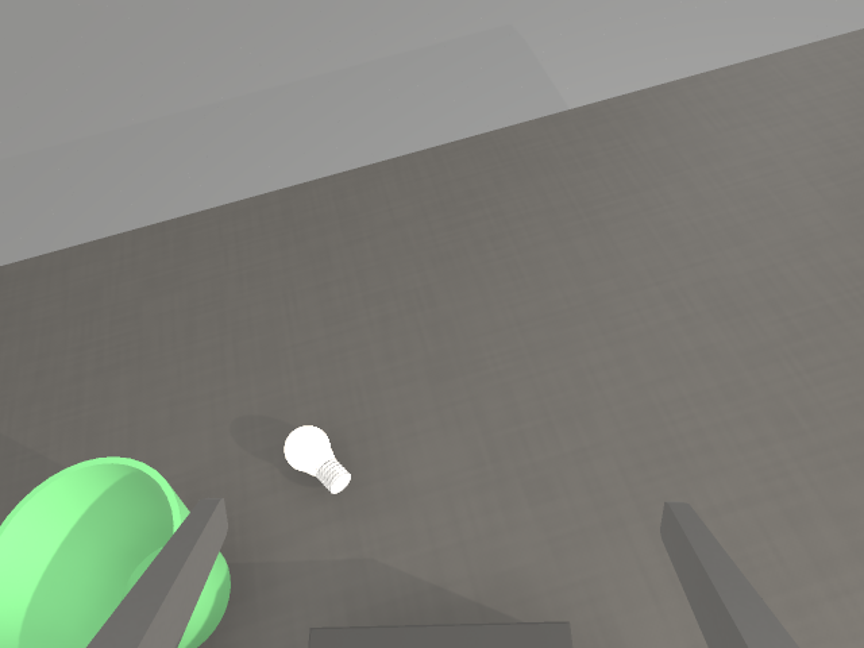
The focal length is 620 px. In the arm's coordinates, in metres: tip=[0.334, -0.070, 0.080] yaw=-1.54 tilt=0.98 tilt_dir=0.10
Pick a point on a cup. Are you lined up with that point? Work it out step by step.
Cup: at (91, 554)
Spot straight below the gripper: (488, 646)
Gap right in the image ~ -0.189 m
Gap up in the image ~ 0.042 m
Image right, in the arm's axes = (cos(yaw), sin(yaw)) = (cos(-1.54), sin(-1.54)) = (0.031, -1.000)
Image up, in the arm's axes = (-sin(yaw), cos(yaw)) = (1.000, 0.031)
Move = gap right * image right + gap up * image up = -0.189 * (0.031, -1.000) + 0.042 * (1.000, 0.031) = (0.036, 0.190) m
Goal = tip + move = (0.334, -0.070) + (0.036, 0.190) = (0.370, 0.120) m
Distance to move = sqrt(0.036**2 + 0.190**2) = 0.193 m
Lined up (within 0.02 m)? 0.193 >= 0.02, so no
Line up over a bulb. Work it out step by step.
Bulb: at (316, 458)
Spot straight below the gripper: (488, 646)
Gap right in the image ~ -0.088 m
Gap up in the image ~ 0.093 m
Image right, in the arm's axes = (cos(yaw), sin(yaw)) = (cos(-1.54), sin(-1.54)) = (0.031, -1.000)
Image up, in the arm's axes = (-sin(yaw), cos(yaw)) = (1.000, 0.031)
Move = gap right * image right + gap up * image up = -0.088 * (0.031, -1.000) + 0.093 * (1.000, 0.031) = (0.090, 0.091) m
Goal = tip + move = (0.334, -0.070) + (0.090, 0.091) = (0.424, 0.021) m
Distance to move = sqrt(0.090**2 + 0.091**2) = 0.128 m
Already lined up (within 0.02 m)? 0.128 >= 0.02, so no
